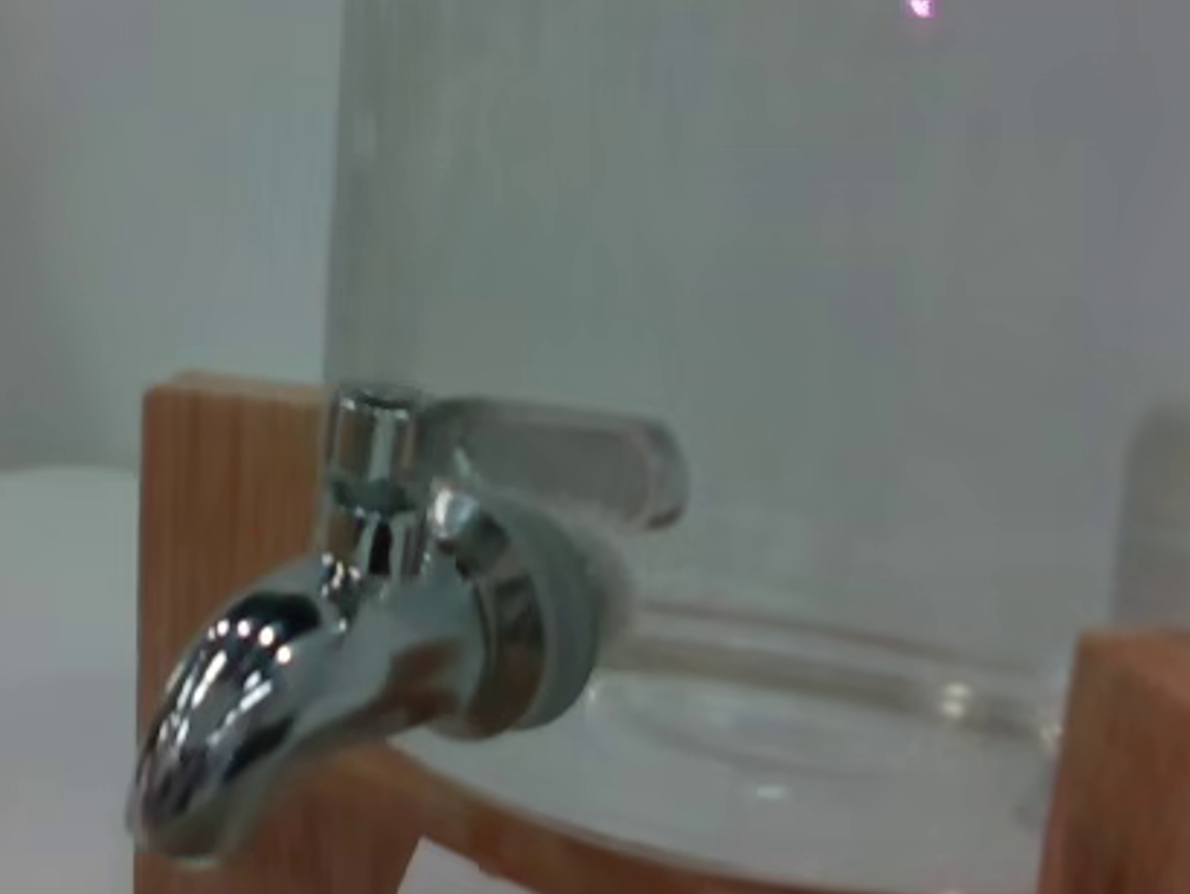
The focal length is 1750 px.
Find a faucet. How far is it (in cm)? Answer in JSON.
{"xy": [341, 640], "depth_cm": 21.6}
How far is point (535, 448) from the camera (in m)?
0.194
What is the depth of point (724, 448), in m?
0.222
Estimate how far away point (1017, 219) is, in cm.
21.0
